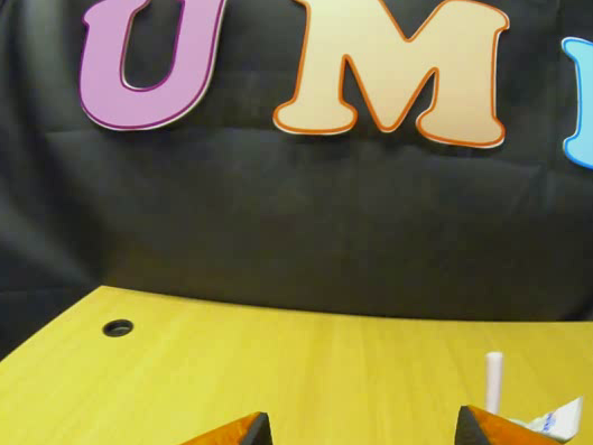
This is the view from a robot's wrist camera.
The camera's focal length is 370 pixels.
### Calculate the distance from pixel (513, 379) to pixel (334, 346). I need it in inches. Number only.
11.0

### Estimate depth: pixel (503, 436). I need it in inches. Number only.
3.6

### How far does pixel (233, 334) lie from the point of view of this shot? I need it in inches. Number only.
20.9

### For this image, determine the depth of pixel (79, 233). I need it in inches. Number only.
23.4

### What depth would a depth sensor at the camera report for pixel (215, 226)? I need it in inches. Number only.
22.5

